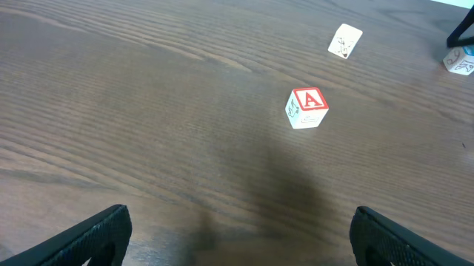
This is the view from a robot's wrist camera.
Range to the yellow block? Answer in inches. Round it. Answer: Close to 13 in.
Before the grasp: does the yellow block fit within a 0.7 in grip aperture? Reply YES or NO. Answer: NO
